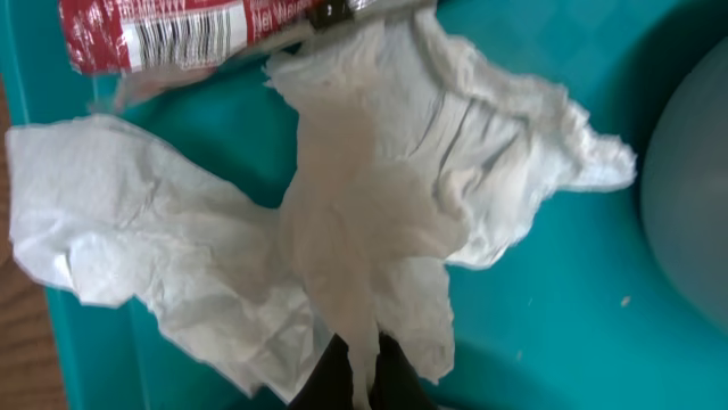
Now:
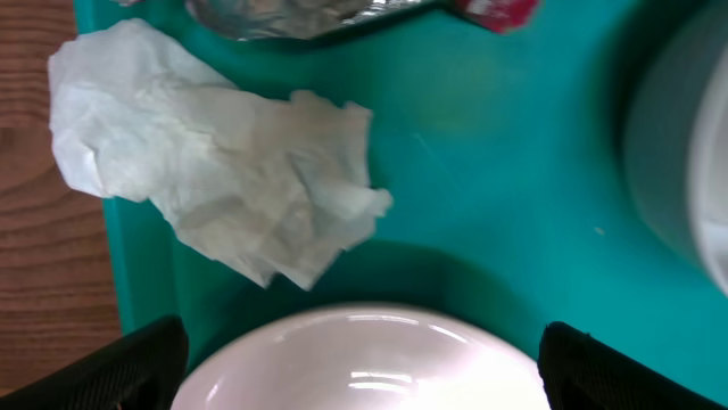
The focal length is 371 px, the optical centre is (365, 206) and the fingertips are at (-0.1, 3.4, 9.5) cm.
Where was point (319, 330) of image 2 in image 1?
out of view
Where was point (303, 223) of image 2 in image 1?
[303, 338]
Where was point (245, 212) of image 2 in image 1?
[239, 317]
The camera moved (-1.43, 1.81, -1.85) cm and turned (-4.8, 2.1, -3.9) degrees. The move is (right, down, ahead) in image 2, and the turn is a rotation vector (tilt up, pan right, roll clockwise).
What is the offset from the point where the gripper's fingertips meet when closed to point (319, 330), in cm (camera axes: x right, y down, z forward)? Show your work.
Same point in image 1: out of view, so can't triangulate
Depth by eye ~ 13.5 cm
Right of the camera = (x - centre x) * depth / focal length = (319 - 365) * 13.5 / 371 = -1.7 cm
Down from the camera = (y - centre y) * depth / focal length = (330 - 206) * 13.5 / 371 = 4.5 cm
From the fingertips = (right, down, depth) - fingertips = (-1.7, 4.5, 13.5) - (-0.1, 3.4, 9.5) = (-1.6, 1.1, 4.0) cm
Is that point where the fingertips would close? no
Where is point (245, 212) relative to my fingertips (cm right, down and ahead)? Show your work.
Same point in image 1: (239, 317)
Lens distortion: small
With the camera's turn undone = (239, 317) rotated by (4.8, -2.1, 3.9) degrees = (220, 276)
Parallax in y = 276 - 212 = 64 px
Pixels from centre = 276 - 206 = 70 px
Depth = (focal length * move down - pixels from centre * move ahead) / parallax = (371 * 1.81 - 70 * (-1.85)) / 64 = (671.51 - (-129.5)) / 64 = 801.01 / 64 = 12.5 cm
Right of the camera = (x - centre x) * depth / focal length = (245 - 365) * 12.5 / 371 = -4.0 cm
Down from the camera = (y - centre y) * depth / focal length = (212 - 206) * 12.5 / 371 = 0.2 cm
From the fingertips = (right, down, depth) - fingertips = (-4.0, 0.2, 12.5) - (-0.1, 3.4, 9.5) = (-3.9, -3.2, 3.0) cm
Is that point where the fingertips would close? no
